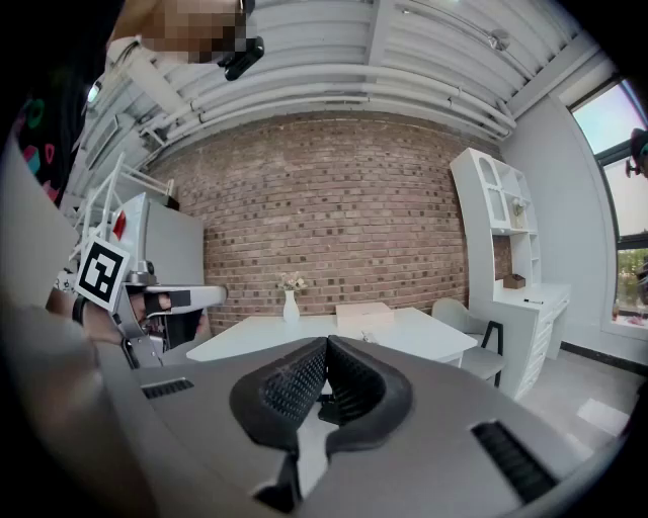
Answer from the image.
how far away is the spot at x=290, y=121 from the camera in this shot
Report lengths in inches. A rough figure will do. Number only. 46
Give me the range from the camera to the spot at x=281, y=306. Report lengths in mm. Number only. 1096
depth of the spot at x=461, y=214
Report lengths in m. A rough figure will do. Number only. 1.10
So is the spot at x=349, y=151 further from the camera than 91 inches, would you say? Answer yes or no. no
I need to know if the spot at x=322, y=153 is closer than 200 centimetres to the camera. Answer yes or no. yes
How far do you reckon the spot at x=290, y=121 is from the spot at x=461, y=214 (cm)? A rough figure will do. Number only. 183
